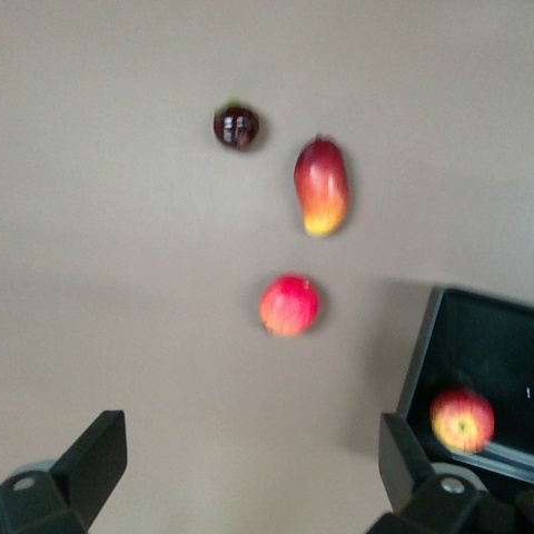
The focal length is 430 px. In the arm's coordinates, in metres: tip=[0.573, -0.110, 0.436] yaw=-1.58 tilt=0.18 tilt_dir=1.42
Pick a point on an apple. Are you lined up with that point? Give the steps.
Apple: at (462, 417)
Where the gripper would land: (328, 295)
Gap right in the image ≈ 0.161 m
Gap up in the image ≈ -0.140 m
Image right, in the arm's axes = (cos(yaw), sin(yaw)) = (cos(-1.58), sin(-1.58)) = (-0.009, -1.000)
Image up, in the arm's axes = (-sin(yaw), cos(yaw)) = (1.000, -0.009)
Move = gap right × image right + gap up × image up = 0.161 × (-0.009, -1.000) + (-0.140) × (1.000, -0.009) = (-0.141, -0.160) m
Goal = tip + move = (0.573, -0.110) + (-0.141, -0.160) = (0.432, -0.270) m
Distance to move = √((-0.141)² + (-0.160)²) = 0.213 m
Lined up (within 0.02 m)? 0.213 ≥ 0.02, so no
